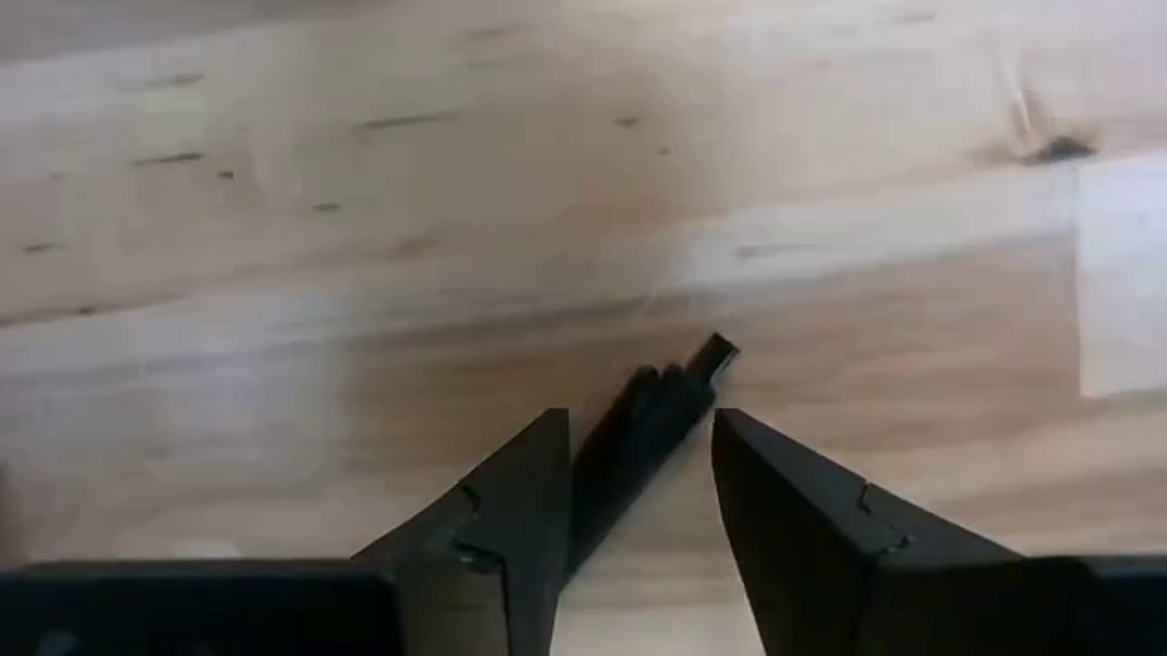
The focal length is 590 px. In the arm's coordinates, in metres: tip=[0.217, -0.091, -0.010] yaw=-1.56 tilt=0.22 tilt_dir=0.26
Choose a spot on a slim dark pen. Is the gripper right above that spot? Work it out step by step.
Slim dark pen: pixel (660, 418)
Spot straight below the gripper: (650, 424)
Gap right in the picture ≈ 0.002 m
Gap up in the picture ≈ 0.001 m
Picture right, in the arm's axes = (cos(yaw), sin(yaw)) = (cos(-1.56), sin(-1.56)) = (0.011, -1.000)
Picture up, in the arm's axes = (-sin(yaw), cos(yaw)) = (1.000, 0.011)
Move = gap right × picture right + gap up × picture up = 0.002 × (0.011, -1.000) + 0.001 × (1.000, 0.011) = (0.001, -0.002) m
New position = tip + move = (0.217, -0.091) + (0.001, -0.002) = (0.218, -0.093) m
Distance to move = √(0.001² + (-0.002)²) = 0.002 m
Lined up (within 0.02 m)? 0.002 < 0.02, so yes
